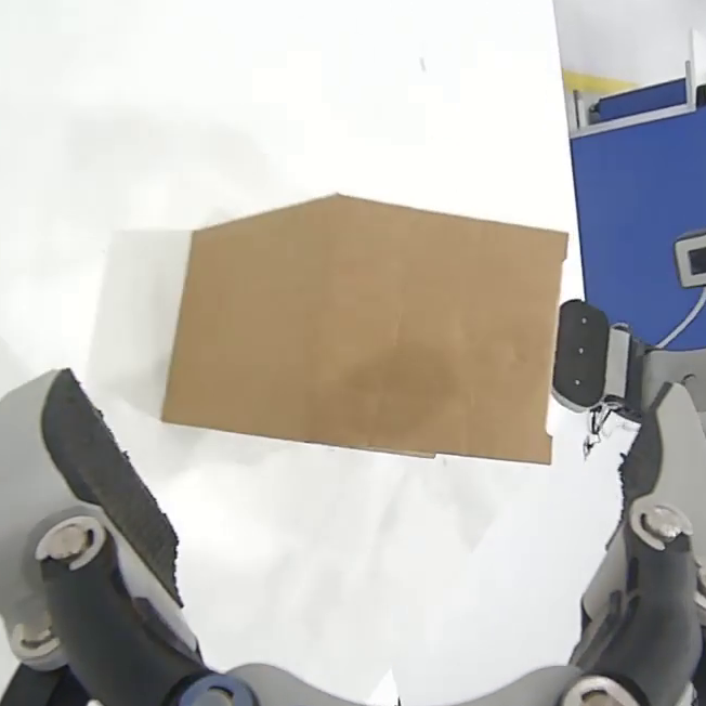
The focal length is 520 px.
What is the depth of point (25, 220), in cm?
16.0
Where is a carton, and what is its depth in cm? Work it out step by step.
Position in the image: (366, 328)
Endpoints: (354, 447), (384, 205)
Size in the image = √((384 - 354)² + (447 - 205)²) = 244 px
Real size ≈ 7.7 cm
Depth = focal length × real size / size in the image = 520 × 7.7 / 244 = 16.4 cm
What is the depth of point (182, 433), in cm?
20.9
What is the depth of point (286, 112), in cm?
24.9
